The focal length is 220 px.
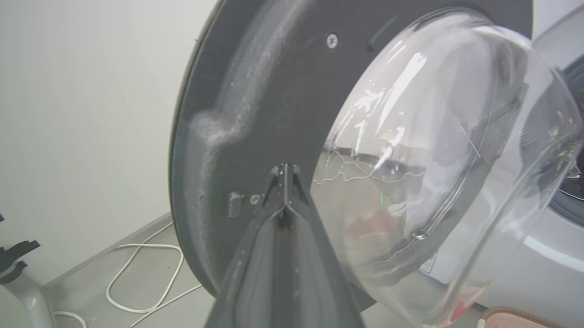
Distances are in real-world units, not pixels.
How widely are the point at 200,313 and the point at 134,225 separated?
1.318 feet

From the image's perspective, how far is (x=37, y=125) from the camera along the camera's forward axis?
0.511 metres

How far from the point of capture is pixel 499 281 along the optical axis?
1.531ft

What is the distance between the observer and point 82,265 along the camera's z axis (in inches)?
28.91

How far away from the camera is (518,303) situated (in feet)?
1.508

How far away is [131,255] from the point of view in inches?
30.83

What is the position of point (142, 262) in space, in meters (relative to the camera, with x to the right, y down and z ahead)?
(-0.505, 0.357, 0.756)

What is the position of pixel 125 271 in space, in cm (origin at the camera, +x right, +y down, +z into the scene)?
(-54.6, 37.7, 73.2)

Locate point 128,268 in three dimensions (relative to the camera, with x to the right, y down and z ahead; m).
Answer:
(-0.541, 0.371, 0.740)

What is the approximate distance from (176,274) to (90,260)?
32.6cm

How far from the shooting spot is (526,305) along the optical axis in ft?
1.476

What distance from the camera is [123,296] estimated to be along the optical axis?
654mm

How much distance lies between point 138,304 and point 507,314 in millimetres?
891

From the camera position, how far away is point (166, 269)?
0.724 m

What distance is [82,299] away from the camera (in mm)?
653
